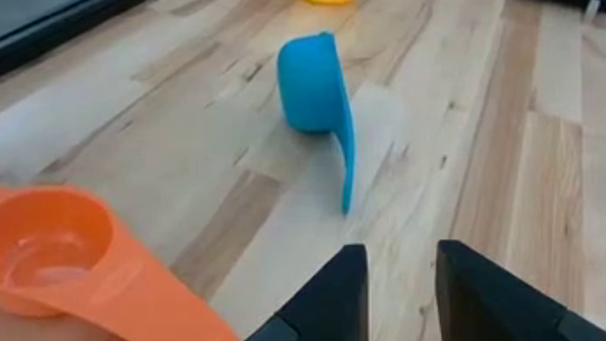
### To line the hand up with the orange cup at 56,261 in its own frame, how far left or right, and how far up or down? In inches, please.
Left 5.8 in and down 3.0 in.

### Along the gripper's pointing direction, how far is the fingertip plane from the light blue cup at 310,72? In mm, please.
About 257 mm.

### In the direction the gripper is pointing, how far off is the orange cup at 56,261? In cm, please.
About 13.6 cm.

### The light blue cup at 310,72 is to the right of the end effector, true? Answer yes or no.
No.

